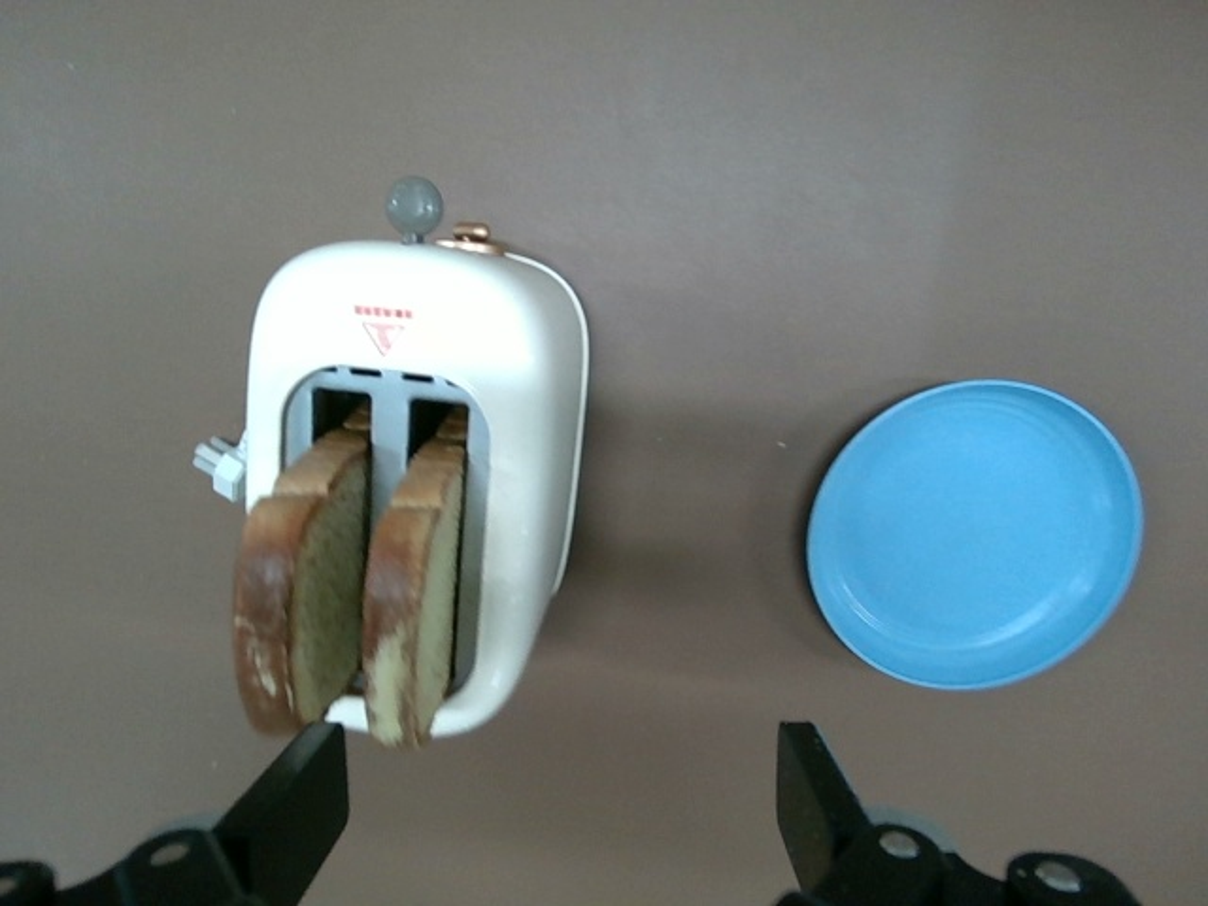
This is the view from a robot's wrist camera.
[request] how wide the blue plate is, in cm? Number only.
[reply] 19.7
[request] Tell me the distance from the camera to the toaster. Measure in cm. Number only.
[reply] 29.3
